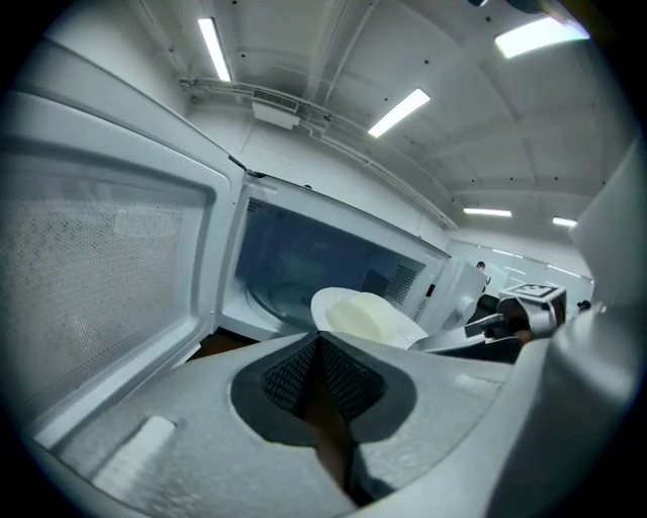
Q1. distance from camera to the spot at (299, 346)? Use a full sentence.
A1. In camera coordinates, the spot at (299, 346) has a depth of 85 millimetres.

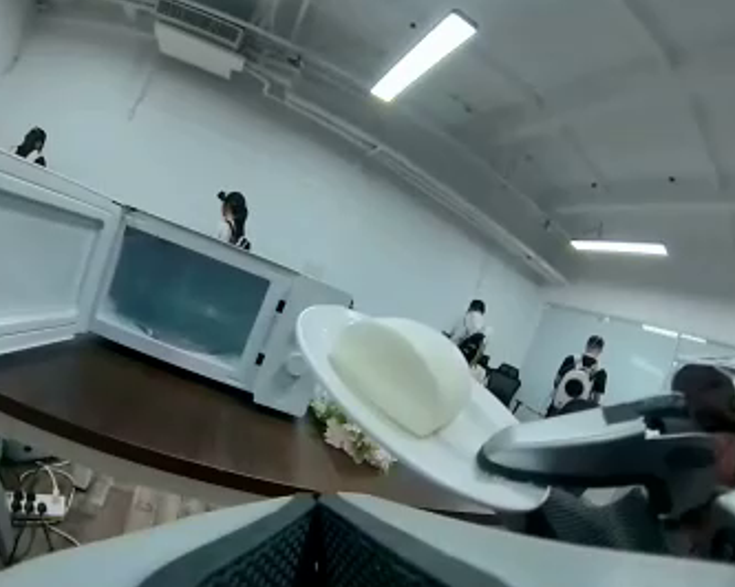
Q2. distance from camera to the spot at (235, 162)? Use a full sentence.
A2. In camera coordinates, the spot at (235, 162) has a depth of 3347 millimetres.

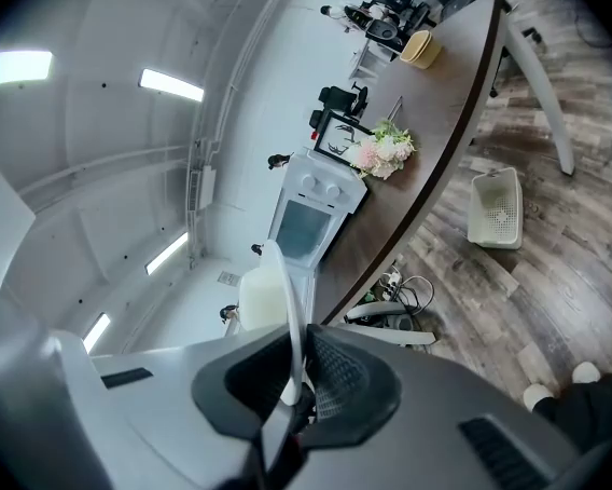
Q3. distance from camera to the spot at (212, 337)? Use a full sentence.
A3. In camera coordinates, the spot at (212, 337) has a depth of 2978 millimetres.

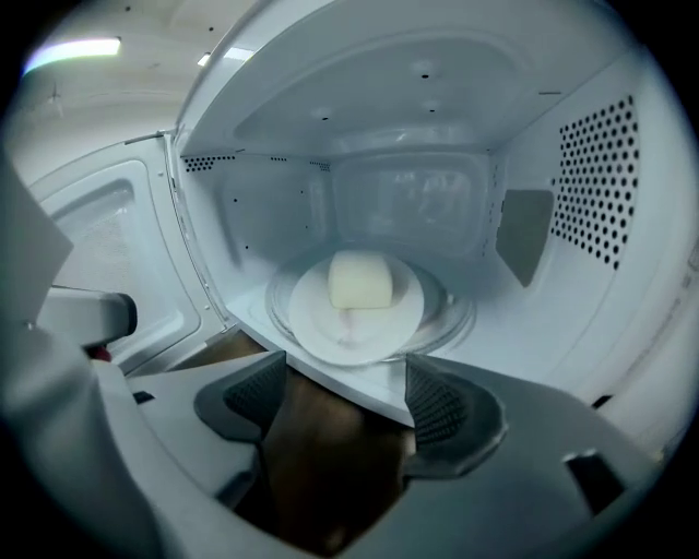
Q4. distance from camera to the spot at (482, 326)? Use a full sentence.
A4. In camera coordinates, the spot at (482, 326) has a depth of 126 millimetres.

